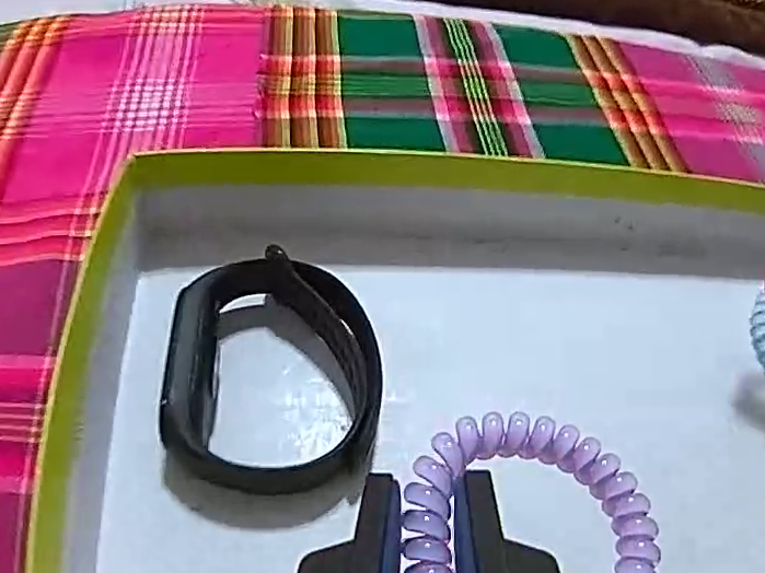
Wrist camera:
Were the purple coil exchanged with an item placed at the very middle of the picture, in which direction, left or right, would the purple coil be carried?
left
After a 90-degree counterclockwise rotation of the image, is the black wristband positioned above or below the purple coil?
below
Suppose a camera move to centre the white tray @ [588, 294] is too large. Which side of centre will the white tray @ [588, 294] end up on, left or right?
left
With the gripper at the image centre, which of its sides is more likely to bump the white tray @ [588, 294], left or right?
right
